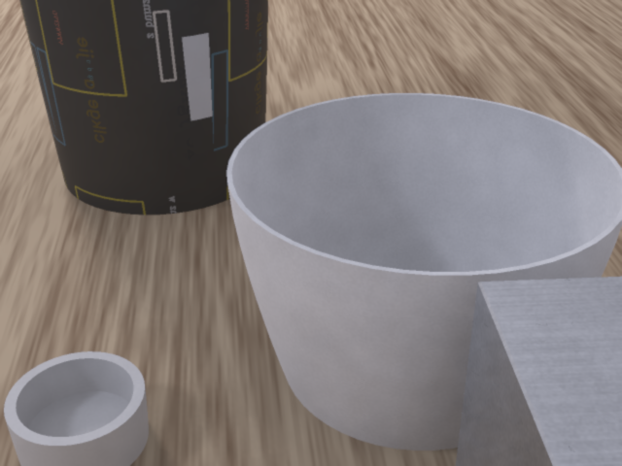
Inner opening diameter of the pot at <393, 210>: 108 millimetres
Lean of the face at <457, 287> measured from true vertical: 5°
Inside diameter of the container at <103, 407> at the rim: 32 millimetres
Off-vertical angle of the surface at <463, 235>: 14°
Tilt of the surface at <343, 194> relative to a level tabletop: 78°
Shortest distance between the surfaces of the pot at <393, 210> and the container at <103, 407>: 38 millimetres
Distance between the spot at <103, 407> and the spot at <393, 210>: 121 millimetres
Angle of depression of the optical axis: 31°
